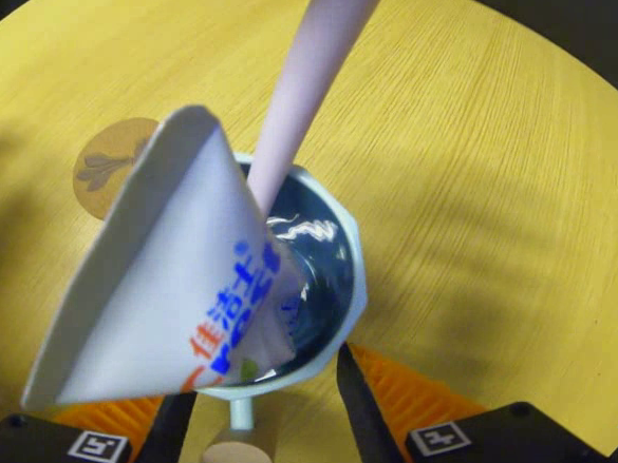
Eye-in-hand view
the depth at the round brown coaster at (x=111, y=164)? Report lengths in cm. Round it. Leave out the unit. 20
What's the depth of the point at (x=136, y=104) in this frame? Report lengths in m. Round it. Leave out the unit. 0.21
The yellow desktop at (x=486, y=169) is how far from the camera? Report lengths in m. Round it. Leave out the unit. 0.21
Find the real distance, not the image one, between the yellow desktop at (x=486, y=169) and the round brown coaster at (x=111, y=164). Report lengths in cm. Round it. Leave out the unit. 26
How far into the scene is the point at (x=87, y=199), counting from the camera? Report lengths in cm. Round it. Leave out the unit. 19
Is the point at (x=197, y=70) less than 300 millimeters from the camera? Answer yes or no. Yes.
